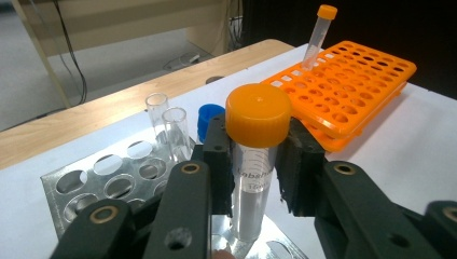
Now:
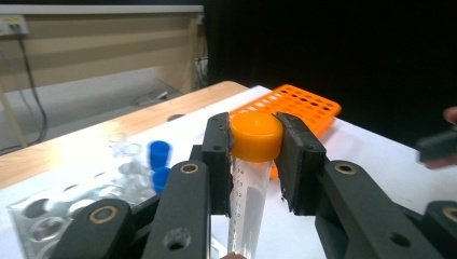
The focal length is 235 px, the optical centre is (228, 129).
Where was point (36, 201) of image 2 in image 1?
[69, 172]
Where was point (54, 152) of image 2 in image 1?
[91, 116]
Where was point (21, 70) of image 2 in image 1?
[59, 34]
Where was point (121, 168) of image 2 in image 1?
[160, 137]
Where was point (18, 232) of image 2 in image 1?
[50, 209]
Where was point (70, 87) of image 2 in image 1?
[105, 52]
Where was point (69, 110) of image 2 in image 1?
[106, 74]
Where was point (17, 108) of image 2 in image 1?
[59, 72]
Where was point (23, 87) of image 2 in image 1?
[62, 51]
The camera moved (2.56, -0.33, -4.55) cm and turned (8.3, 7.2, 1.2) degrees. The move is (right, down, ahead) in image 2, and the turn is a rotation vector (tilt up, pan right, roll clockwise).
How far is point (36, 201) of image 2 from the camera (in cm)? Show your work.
In image 1: (69, 172)
Lens distortion: small
With the camera's turn undone = (69, 172) rotated by (-8.3, -7.2, -1.2) degrees = (15, 219)
Disparity in x = 15 − 36 = -21 px
Pixels from centre = 15 − 228 = -213 px
Depth = (focal length × move right − pixels from centre × move ahead) / disparity = (235 × 2.56 − (-213) × (-4.55)) / (-21) = (601.6 − 969.15) / (-21) = -367.55 / (-21) = 17.5 cm
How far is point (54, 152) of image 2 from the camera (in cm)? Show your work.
In image 1: (91, 116)
Lens distortion: small
With the camera's turn undone = (91, 116) rotated by (-8.3, -7.2, -1.2) degrees = (48, 154)
Disparity in x = 48 − 54 = -6 px, too small to triangulate
Depth ≈ 36.2 cm
